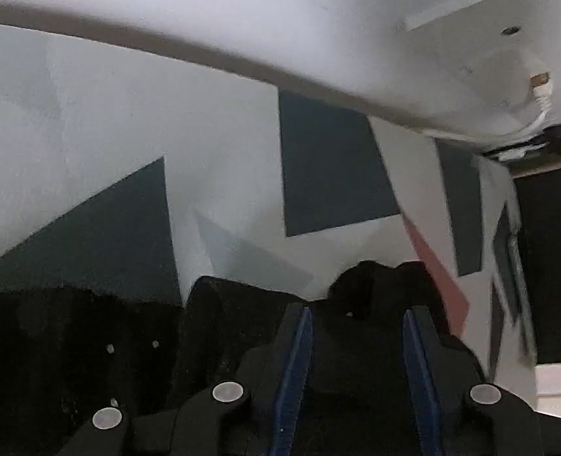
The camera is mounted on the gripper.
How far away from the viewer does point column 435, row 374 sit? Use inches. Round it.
3 inches.
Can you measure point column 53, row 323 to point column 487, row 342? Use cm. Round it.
38 centimetres.
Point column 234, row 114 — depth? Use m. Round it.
0.19 metres.
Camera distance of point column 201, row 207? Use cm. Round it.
17 centimetres.
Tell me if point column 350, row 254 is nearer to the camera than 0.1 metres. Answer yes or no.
No.
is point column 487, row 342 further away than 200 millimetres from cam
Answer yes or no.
Yes.
